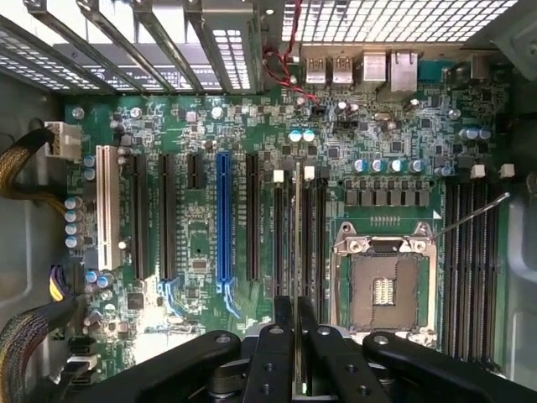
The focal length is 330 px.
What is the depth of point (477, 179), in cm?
22.3
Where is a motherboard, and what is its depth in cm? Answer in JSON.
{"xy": [201, 243], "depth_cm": 24.1}
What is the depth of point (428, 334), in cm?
24.1
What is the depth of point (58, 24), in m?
0.138
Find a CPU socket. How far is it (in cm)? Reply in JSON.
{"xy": [383, 290], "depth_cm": 24.0}
